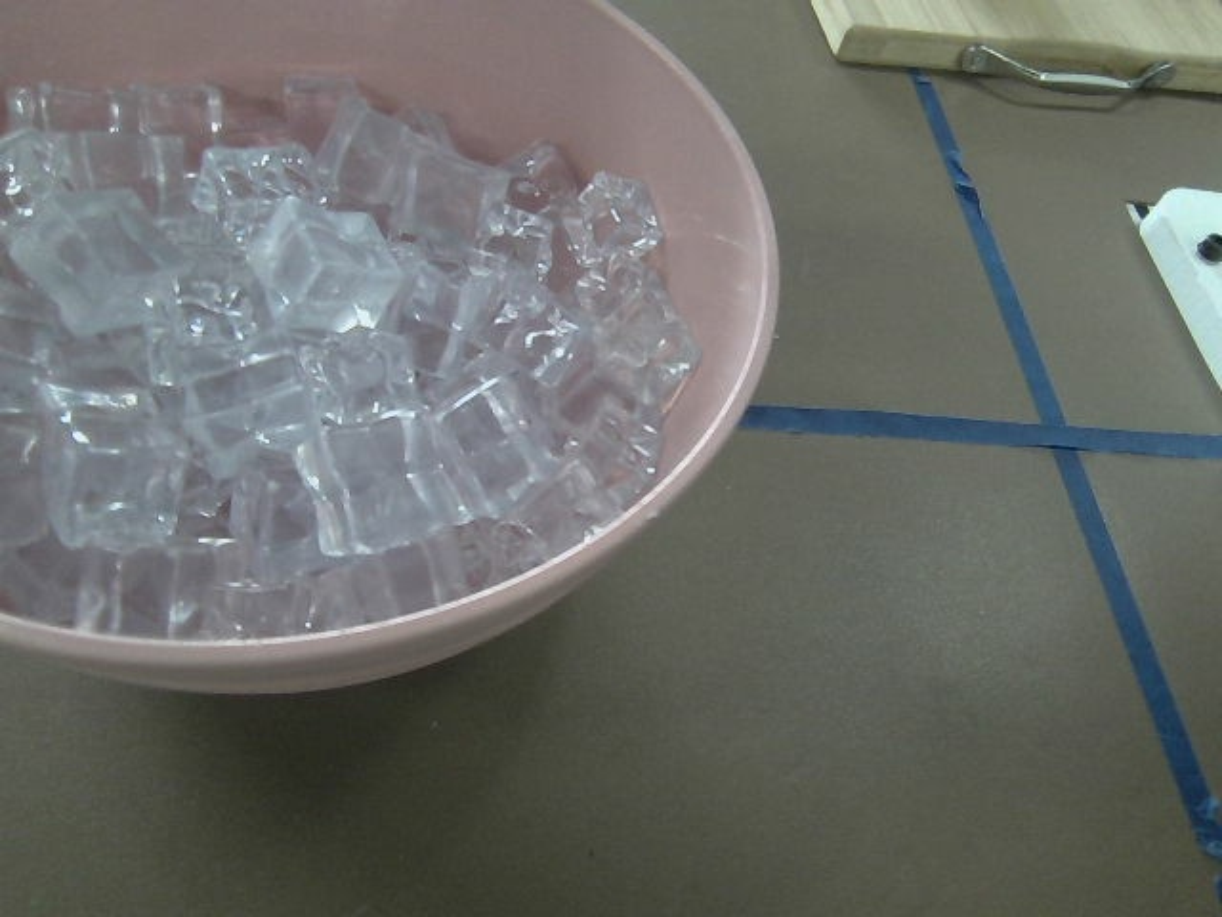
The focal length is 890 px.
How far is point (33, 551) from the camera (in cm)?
15.9
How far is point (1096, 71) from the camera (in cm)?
44.2
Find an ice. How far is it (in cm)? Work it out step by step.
Position in the image: (90, 249)
Endpoints: (50, 197), (148, 319)
Span in the image = √((148 − 50)² + (319 − 197)²) = 156 px
Actual span ≈ 3.5 cm
Depth = focal length × actual span ÷ span in the image = 890 × 3.5 ÷ 156 = 20.0 cm
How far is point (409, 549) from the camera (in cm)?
17.2
